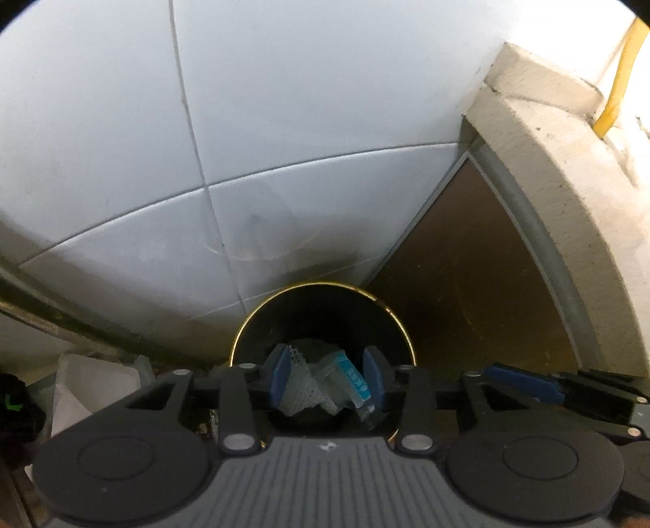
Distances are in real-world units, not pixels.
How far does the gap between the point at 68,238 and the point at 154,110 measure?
11.5cm

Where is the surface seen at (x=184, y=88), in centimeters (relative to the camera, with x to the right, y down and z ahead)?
(-6.7, -9.1, 11.0)

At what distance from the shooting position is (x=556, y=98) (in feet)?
0.574

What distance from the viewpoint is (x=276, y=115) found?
151mm

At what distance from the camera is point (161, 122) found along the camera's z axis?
121 millimetres

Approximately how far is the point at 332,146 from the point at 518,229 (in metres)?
0.167

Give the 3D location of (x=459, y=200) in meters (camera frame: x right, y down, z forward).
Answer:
(0.133, -0.081, 0.276)

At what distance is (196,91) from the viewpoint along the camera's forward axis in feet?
0.376

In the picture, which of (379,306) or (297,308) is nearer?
(379,306)

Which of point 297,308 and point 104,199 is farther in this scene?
point 297,308

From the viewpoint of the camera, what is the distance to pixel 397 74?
14.8 centimetres

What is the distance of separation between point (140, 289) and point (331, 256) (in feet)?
0.737

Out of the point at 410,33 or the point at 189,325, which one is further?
the point at 189,325

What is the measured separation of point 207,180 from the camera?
0.578 ft

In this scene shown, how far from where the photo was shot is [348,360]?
0.487 meters

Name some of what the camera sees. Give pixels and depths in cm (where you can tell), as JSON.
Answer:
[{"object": "yellow cable", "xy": [619, 77]}, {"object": "teal label", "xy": [353, 375], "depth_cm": 46.4}, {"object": "black bin", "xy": [390, 320], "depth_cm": 37.5}, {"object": "brown panel", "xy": [467, 260], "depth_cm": 29.7}, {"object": "white foam net", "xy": [298, 386]}, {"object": "cream stone ledge", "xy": [564, 171], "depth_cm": 14.2}]

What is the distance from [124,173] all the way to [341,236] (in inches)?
9.26

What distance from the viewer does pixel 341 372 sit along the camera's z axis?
0.477m
